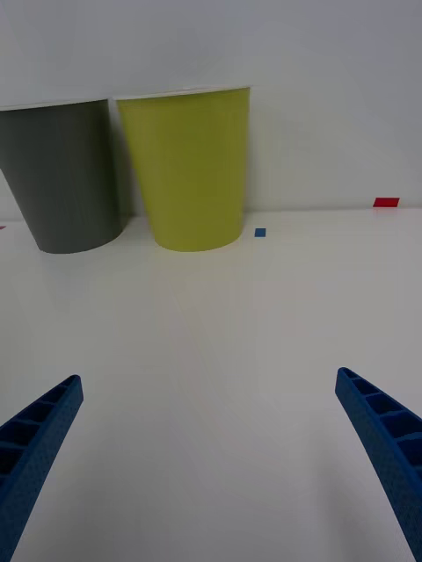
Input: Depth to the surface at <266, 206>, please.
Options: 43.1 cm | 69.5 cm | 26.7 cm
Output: 69.5 cm
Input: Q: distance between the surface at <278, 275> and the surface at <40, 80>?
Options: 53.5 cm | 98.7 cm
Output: 53.5 cm
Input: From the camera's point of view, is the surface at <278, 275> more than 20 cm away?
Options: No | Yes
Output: Yes
